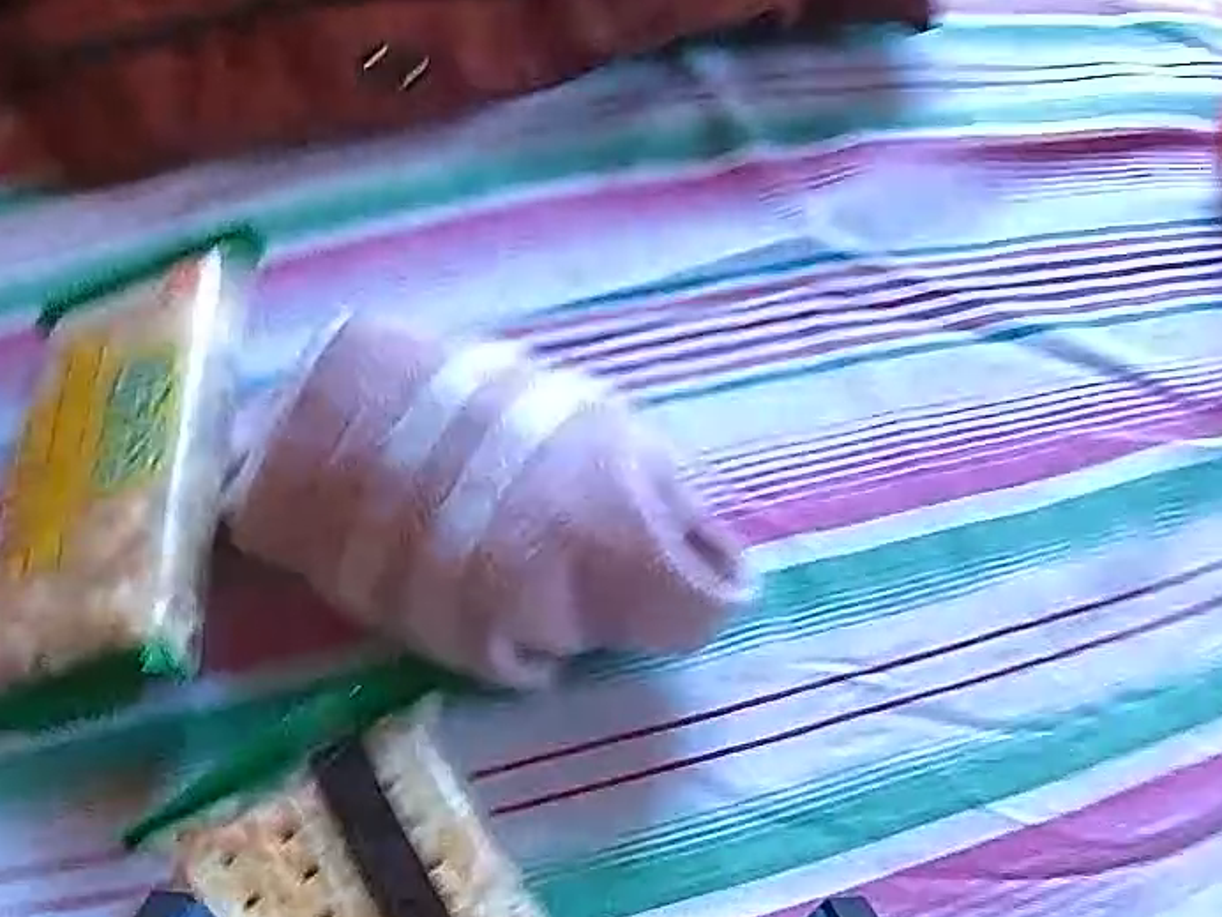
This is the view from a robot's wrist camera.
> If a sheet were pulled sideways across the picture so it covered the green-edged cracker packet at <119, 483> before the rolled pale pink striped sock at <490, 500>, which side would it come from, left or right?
left
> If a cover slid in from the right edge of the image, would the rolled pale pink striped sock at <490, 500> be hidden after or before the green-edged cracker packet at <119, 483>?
before
